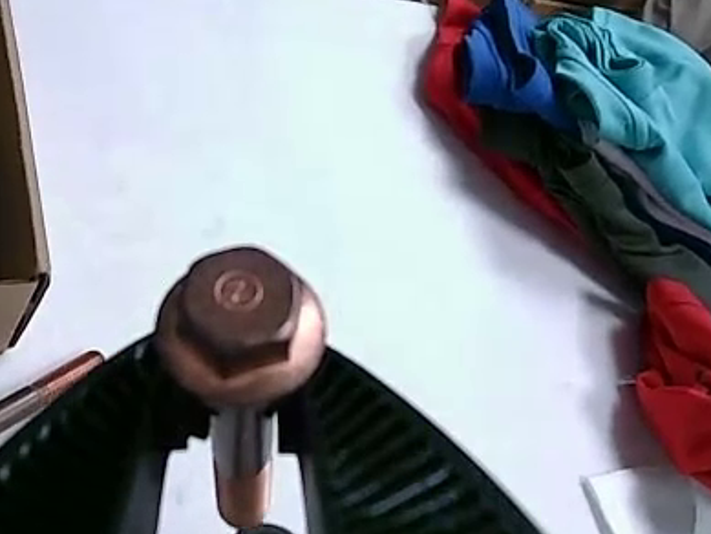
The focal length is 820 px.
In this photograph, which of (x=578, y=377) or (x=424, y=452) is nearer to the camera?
(x=424, y=452)

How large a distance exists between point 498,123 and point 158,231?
223 mm

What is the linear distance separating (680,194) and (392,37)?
20.3 cm

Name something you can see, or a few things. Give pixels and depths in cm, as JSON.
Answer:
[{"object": "copper bolt", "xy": [240, 322], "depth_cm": 11.3}, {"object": "white table", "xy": [244, 77], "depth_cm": 44.3}]

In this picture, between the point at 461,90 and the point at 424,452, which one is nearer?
the point at 424,452

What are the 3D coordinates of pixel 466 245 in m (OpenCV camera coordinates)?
(0.061, -0.012, 0.465)

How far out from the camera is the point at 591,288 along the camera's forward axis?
500 millimetres

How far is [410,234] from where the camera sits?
0.445 metres

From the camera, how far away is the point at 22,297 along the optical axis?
259 mm

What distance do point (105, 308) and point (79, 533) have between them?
0.247 m

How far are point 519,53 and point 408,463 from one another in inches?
16.58

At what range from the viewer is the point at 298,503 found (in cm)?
32.2

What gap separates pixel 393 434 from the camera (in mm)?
108

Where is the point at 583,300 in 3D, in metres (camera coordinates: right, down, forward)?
(0.130, 0.019, 0.490)

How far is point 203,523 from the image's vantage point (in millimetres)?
298

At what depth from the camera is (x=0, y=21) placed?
0.975ft

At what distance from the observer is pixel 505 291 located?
0.460 meters

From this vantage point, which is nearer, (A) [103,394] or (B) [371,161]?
(A) [103,394]
